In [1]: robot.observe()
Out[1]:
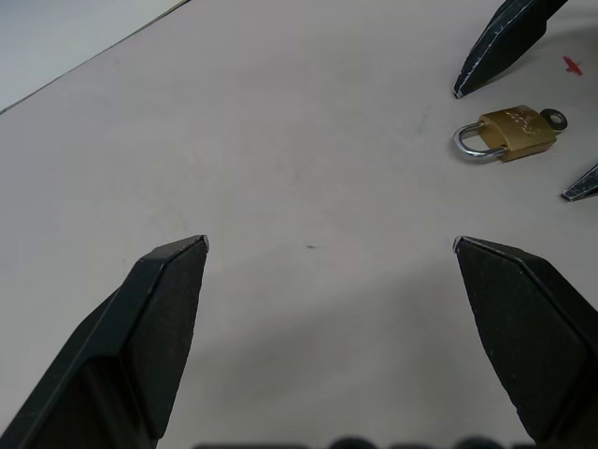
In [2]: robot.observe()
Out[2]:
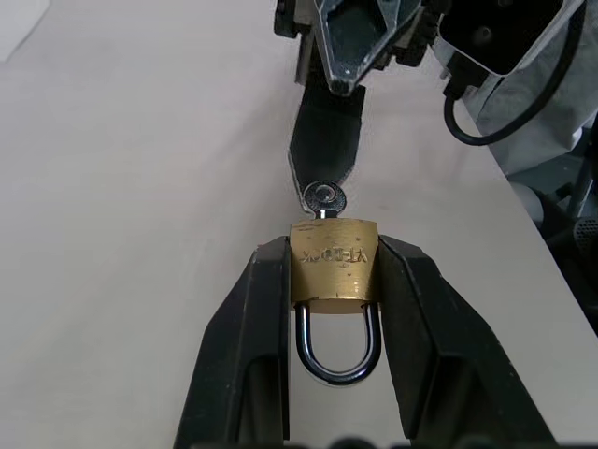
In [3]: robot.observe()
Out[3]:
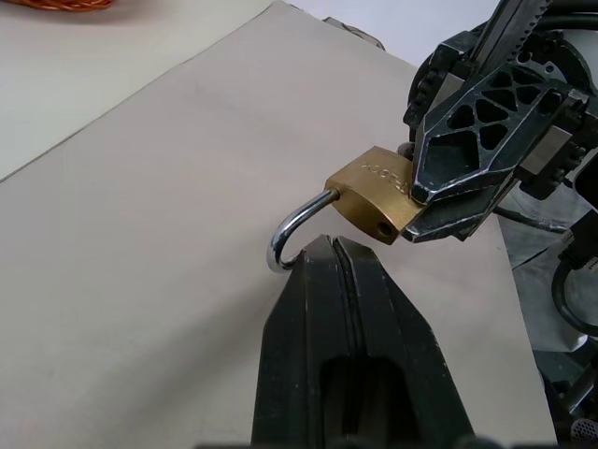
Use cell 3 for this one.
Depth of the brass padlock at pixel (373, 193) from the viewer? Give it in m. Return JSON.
{"answer_m": 0.091}
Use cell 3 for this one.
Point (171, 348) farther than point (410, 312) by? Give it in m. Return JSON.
{"answer_m": 0.119}
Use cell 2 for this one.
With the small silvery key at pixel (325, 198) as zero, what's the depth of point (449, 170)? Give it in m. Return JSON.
{"answer_m": 0.148}
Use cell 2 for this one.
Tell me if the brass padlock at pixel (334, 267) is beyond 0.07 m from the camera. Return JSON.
{"answer": true}
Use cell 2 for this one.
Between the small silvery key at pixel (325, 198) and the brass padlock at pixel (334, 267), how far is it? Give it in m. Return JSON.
{"answer_m": 0.026}
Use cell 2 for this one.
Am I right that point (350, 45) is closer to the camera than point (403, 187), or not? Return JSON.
{"answer": true}
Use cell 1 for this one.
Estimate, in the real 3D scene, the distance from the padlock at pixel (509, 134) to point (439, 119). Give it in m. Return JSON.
{"answer_m": 0.030}
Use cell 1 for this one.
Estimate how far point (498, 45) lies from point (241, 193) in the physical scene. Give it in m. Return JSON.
{"answer_m": 0.132}
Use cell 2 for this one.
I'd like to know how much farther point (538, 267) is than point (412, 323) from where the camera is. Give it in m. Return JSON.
{"answer_m": 0.143}
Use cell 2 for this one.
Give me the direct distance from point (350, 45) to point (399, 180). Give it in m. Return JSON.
{"answer_m": 0.172}
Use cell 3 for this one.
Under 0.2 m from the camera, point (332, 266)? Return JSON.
{"answer": true}
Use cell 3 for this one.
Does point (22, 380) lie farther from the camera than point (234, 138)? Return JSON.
{"answer": false}
